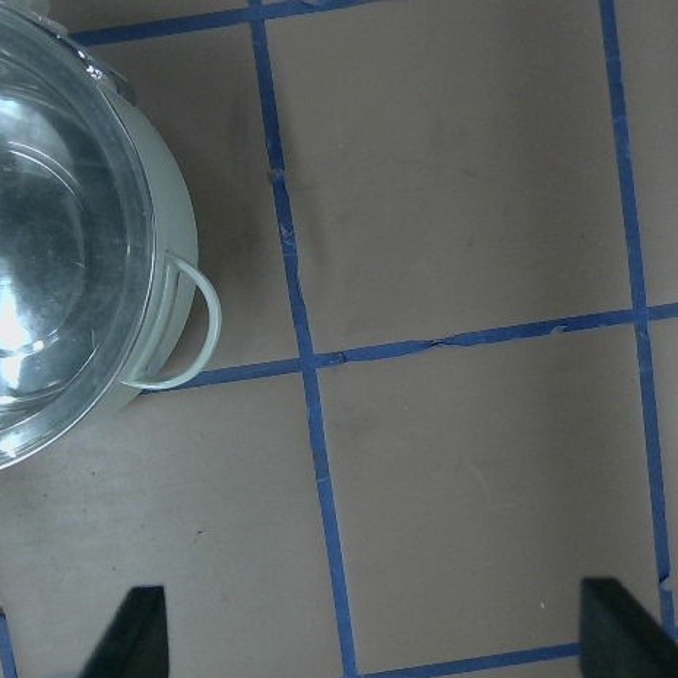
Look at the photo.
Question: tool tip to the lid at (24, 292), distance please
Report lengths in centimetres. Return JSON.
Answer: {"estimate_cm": 34.1}

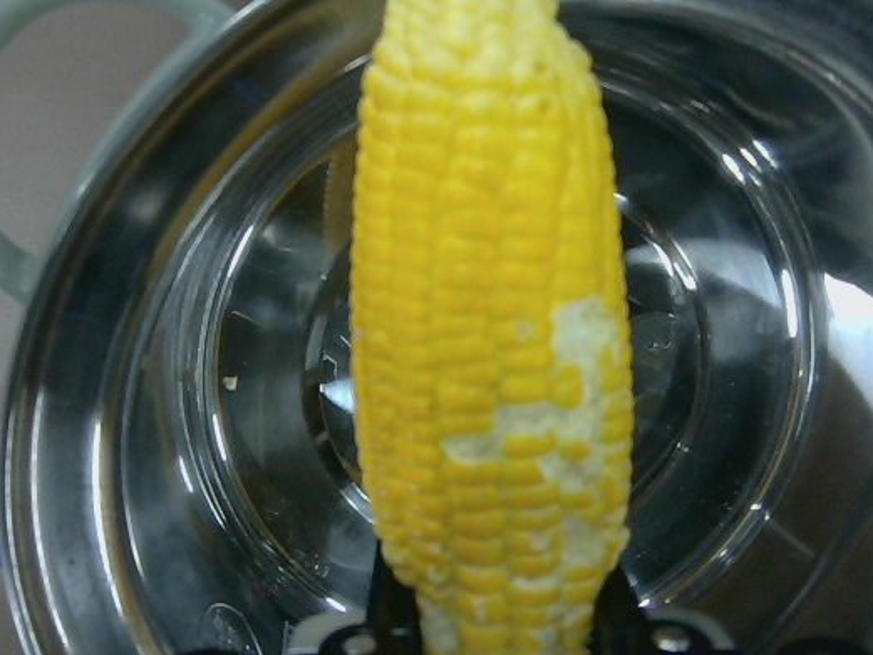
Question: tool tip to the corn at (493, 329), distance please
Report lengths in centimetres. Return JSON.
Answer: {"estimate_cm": 7.3}

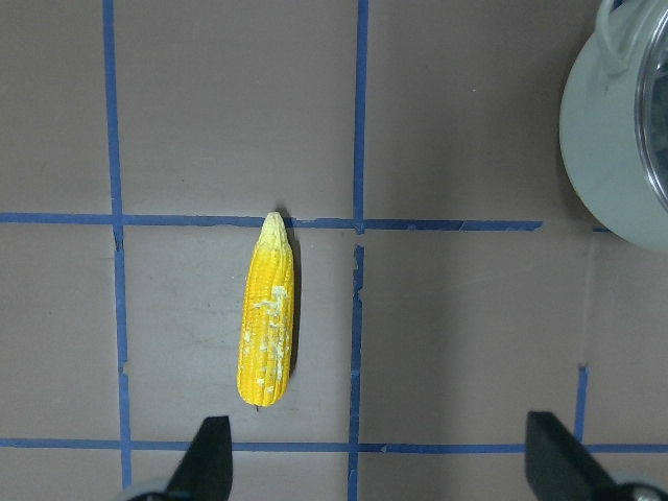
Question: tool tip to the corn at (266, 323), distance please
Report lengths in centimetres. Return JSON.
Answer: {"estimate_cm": 29.5}

